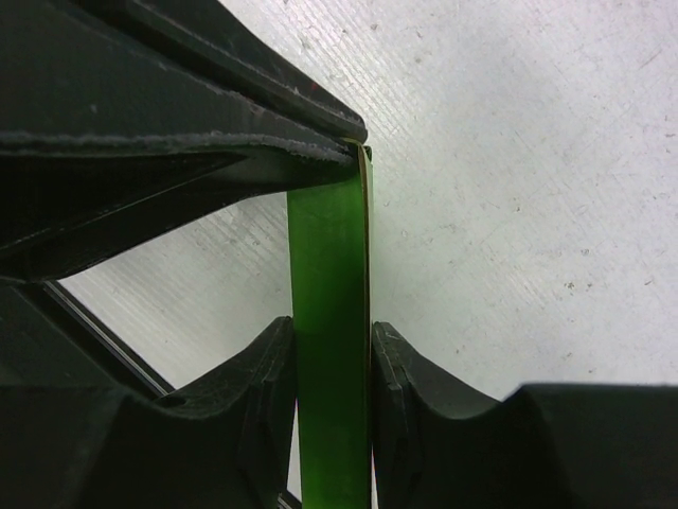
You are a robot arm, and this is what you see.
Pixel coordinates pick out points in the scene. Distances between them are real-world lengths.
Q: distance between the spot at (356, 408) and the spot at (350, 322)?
about 0.027 m
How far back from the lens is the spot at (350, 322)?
about 0.121 m
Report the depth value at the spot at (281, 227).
about 0.200 m
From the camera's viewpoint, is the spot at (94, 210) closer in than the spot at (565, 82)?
yes
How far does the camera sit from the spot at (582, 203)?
about 0.198 m
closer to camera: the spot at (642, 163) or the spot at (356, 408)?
the spot at (356, 408)
